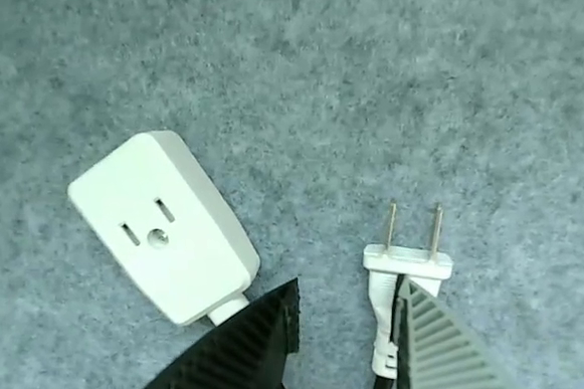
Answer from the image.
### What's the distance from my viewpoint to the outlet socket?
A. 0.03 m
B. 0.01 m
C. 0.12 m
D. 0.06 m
C

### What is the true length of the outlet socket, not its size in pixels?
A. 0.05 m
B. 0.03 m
A

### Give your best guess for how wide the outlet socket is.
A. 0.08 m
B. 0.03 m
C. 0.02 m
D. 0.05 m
B

